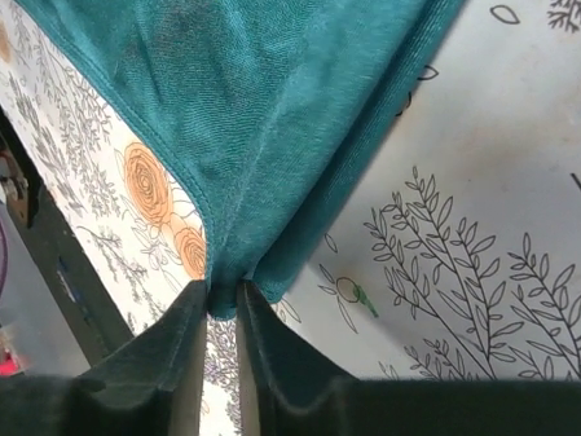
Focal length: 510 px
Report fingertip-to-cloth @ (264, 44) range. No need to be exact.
7 centimeters.
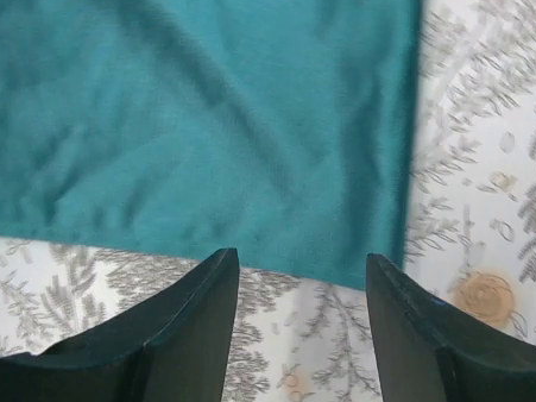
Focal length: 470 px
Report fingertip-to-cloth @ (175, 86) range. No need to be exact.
12 centimeters.
